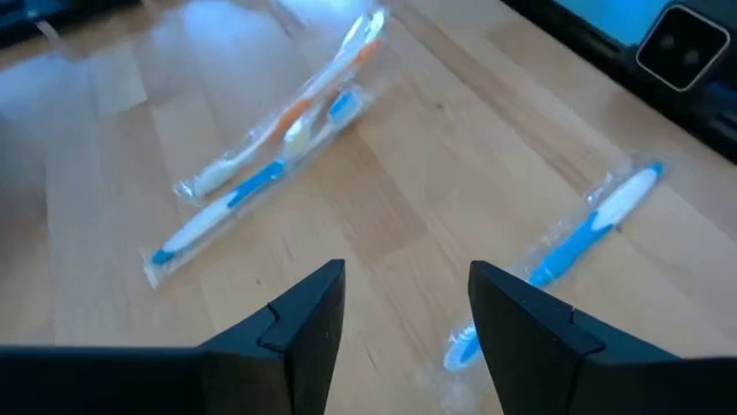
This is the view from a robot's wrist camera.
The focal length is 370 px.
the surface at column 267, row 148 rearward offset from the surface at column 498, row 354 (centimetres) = 19.8
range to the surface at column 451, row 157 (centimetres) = 25.9
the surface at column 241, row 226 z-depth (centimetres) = 25.2
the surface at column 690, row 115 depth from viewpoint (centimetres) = 24.7
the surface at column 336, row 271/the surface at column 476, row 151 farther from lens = surface at column 476, row 151
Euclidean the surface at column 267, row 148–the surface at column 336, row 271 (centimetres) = 21.3
